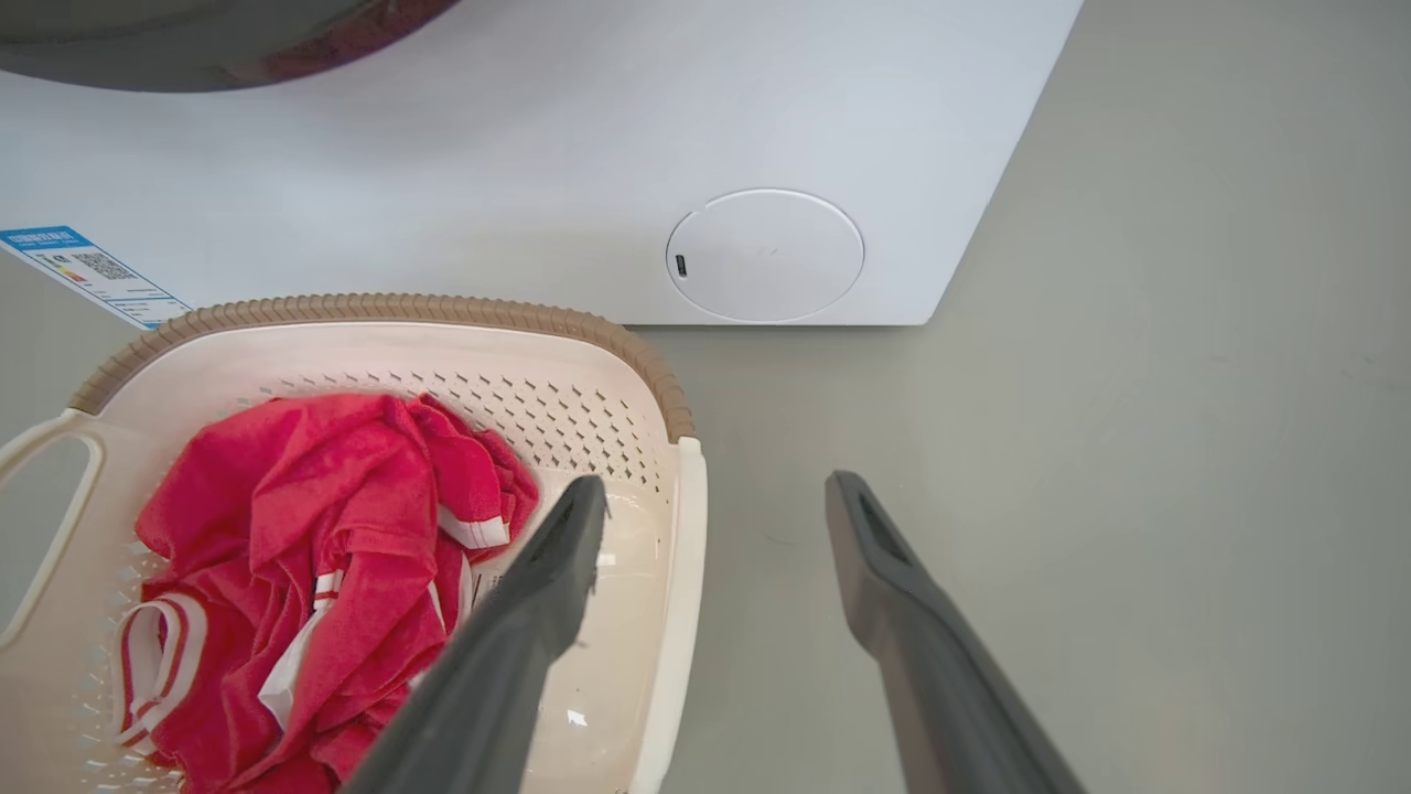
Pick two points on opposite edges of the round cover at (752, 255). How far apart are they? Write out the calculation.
True size: about 9.7 cm
Edges: (666, 255), (864, 255)
Apparent size = 864 - 666 = 198 px
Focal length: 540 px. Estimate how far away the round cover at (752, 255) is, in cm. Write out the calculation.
Distance from the camera = focal length * true size / apparent size = 540 * 9.7 / 198 = 26.5 cm
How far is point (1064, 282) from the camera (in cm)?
37.2
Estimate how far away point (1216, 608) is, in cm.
28.0
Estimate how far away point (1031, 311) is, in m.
0.36
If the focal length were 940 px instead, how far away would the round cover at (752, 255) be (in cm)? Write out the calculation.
Distance from the camera = focal length * true size / apparent size = 940 * 9.7 / 198 = 46.1 cm
